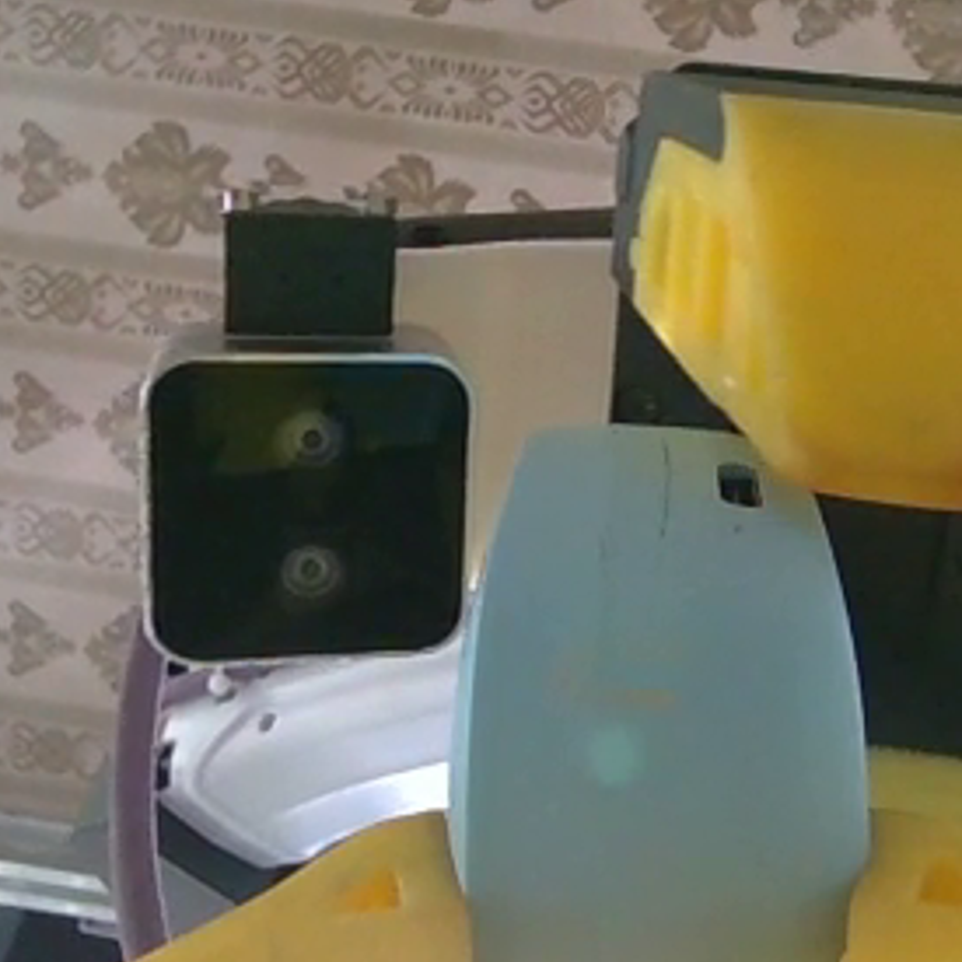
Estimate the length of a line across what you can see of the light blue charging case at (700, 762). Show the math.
True span ≈ 2.5 cm
Edge pixels: (453, 762), (865, 762)
Span in the image = 865 - 453 = 412 px
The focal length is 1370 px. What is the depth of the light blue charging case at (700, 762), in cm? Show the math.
Distance from the camera = focal length * true span / span in the image = 1370 * 2.5 / 412 = 8.3 cm
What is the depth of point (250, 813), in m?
0.379
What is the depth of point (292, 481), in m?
0.173
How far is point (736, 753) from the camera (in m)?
0.081
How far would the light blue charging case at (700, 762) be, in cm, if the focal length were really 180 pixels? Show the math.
Distance from the camera = focal length * true span / span in the image = 180 * 2.5 / 412 = 1.1 cm
